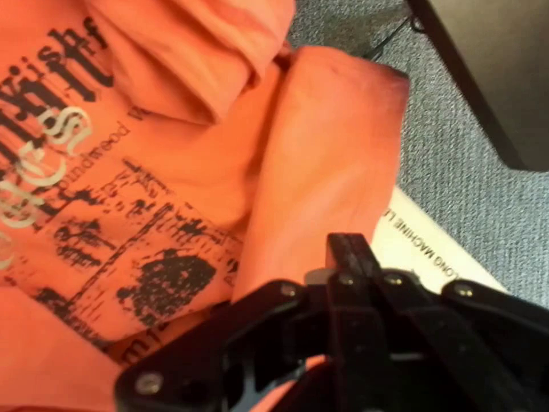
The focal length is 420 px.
Q: Find the real distance, not the image one, between point column 38, row 262 and point column 427, row 146. Tell me briefly.
A: Straight line: 105.4 cm.
Q: How much distance separates the camera from point column 70, row 82? Tell me briefly.
A: I'd say 22.5 cm.
Q: At what distance from the camera does point column 66, row 335 appear? Tell me briefly.
A: Roughly 22.2 cm.
Q: Length of the straight line joining point column 70, row 82 and point column 70, row 236? Tell me briefly.
A: Estimated: 8.4 cm.
Q: What's the camera's distance to point column 38, row 262? Tell me briefly.
A: Roughly 23.2 cm.
